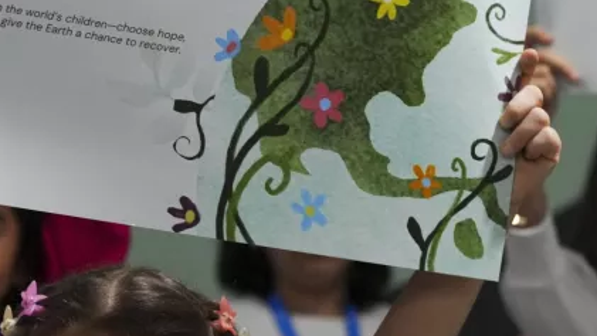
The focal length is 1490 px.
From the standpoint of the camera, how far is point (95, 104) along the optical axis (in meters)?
1.57

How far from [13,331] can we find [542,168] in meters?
0.63

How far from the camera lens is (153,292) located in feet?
5.63

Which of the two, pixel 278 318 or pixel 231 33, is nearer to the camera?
pixel 231 33

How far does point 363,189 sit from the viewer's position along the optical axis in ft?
5.11

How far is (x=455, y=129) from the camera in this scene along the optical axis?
1550 mm

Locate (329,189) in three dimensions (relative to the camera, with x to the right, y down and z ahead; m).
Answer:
(0.03, 0.02, 1.56)

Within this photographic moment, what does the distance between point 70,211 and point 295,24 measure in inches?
12.0

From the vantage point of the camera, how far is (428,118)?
1552mm

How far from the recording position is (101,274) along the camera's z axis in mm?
1753

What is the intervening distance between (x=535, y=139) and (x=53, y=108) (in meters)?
0.50

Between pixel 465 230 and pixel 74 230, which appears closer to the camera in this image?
pixel 465 230

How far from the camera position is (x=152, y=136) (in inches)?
61.8

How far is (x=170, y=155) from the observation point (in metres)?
1.57

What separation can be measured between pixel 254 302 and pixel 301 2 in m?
1.30

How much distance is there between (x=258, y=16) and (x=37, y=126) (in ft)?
0.84

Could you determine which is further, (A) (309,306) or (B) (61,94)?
(A) (309,306)

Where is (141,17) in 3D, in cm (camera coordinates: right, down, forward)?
(-16, -16, 158)

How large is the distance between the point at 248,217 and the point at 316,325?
1222 millimetres

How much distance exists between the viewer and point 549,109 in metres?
2.51

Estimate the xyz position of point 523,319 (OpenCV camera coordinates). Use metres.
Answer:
(0.40, 0.27, 2.59)
